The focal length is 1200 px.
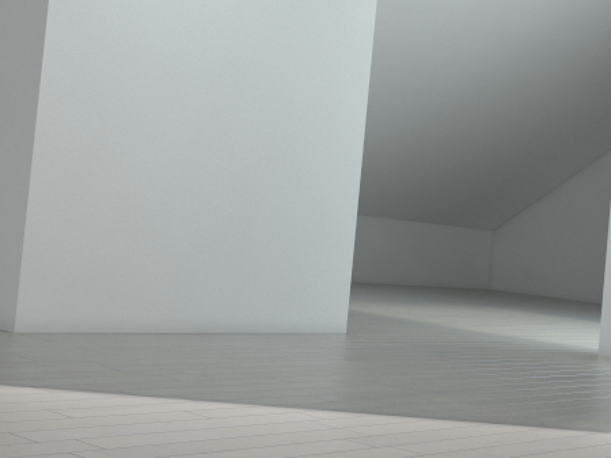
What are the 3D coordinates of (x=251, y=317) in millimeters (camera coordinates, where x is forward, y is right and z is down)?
(7122, -319, 518)

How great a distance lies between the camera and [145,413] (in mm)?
3854

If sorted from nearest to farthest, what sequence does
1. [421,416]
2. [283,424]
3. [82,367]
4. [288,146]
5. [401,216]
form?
[283,424], [421,416], [82,367], [288,146], [401,216]

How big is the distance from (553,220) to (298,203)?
11733 millimetres

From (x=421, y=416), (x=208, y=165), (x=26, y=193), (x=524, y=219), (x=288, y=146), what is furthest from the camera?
(x=524, y=219)

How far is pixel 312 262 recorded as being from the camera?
7.53 meters

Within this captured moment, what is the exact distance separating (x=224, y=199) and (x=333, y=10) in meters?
1.50

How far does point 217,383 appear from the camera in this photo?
15.6 ft

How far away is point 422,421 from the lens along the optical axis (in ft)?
14.3

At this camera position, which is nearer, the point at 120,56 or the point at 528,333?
the point at 120,56

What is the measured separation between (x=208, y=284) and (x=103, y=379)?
233 centimetres

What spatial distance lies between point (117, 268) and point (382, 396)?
1.91 metres

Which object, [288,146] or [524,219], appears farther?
[524,219]

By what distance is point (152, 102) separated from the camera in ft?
20.9

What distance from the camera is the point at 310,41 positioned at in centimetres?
735

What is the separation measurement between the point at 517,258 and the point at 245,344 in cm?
1289

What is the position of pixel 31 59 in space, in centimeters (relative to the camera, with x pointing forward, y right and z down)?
(583, -135, -84)

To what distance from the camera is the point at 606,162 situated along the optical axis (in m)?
18.0

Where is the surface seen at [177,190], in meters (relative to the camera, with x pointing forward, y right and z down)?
(6.56, -0.70, -0.21)

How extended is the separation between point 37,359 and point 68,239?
1.22 meters

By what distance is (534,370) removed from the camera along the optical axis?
22.0 ft

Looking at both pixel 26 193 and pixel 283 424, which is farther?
pixel 26 193

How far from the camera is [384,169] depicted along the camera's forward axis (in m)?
15.4
